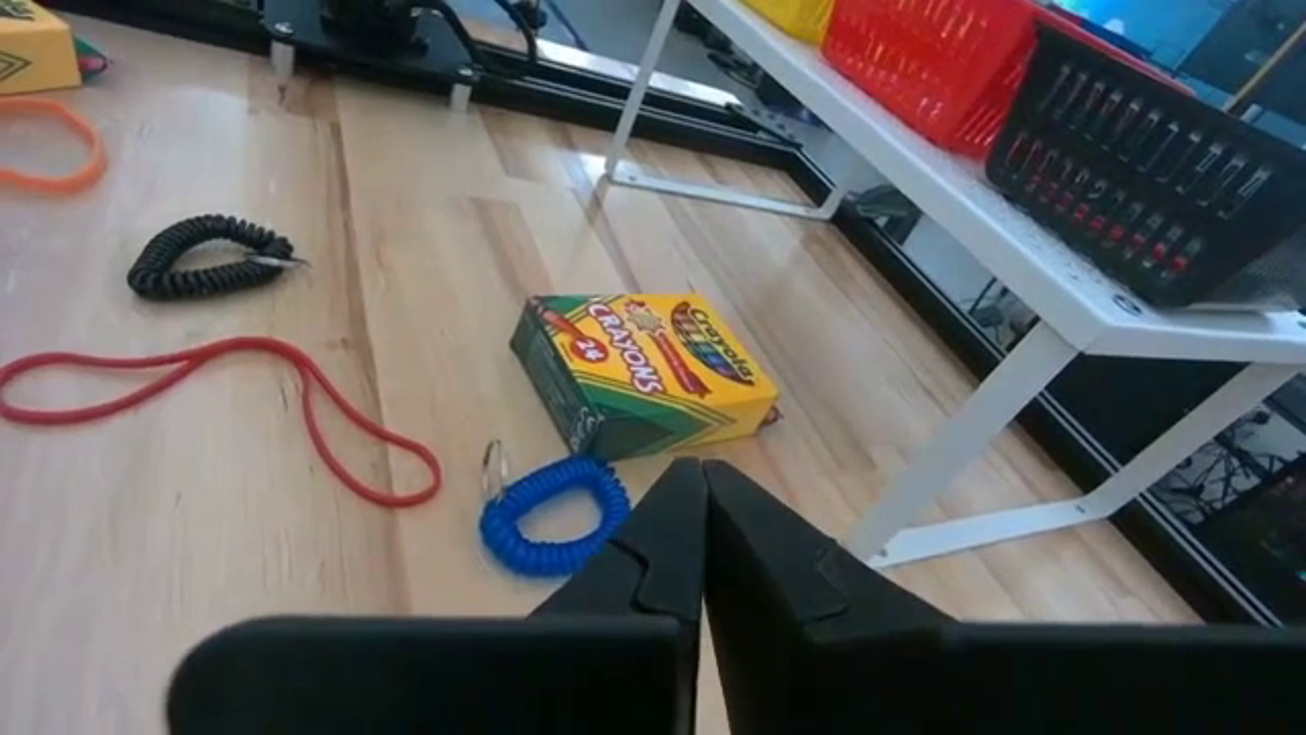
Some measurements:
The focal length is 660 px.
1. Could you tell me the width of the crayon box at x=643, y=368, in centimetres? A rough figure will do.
11
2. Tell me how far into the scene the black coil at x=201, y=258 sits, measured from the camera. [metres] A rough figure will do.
0.26
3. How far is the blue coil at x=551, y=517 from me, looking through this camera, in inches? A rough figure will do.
9
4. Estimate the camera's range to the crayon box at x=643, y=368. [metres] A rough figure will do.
0.27
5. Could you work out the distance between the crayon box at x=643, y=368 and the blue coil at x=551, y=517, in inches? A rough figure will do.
3
